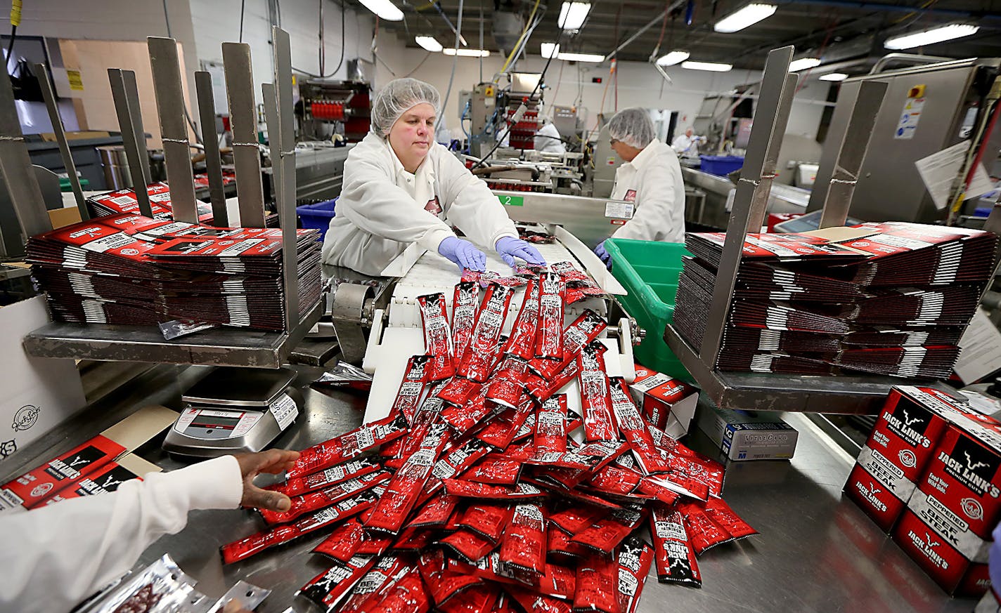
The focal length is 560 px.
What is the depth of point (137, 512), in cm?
60.2
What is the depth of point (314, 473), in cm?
79.0
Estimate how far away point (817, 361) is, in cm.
85.6
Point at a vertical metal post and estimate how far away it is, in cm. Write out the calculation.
Pixel: (750, 190)
Opposite edges: (708, 364), (789, 49)
Span in the image = sqrt((789 - 708)^2 + (364 - 49)^2) = 325 px
Real span ≈ 44.7 cm
Depth = focal length * real span / span in the image = 560 * 44.7 / 325 = 77.0 cm
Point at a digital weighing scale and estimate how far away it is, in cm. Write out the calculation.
Pixel: (234, 412)
Opposite edges: (163, 441), (294, 388)
Span in the image = sqrt((294 - 163)^2 + (441 - 388)^2) = 141 px
Real span ≈ 22.4 cm
Depth = focal length * real span / span in the image = 560 * 22.4 / 141 = 89.0 cm
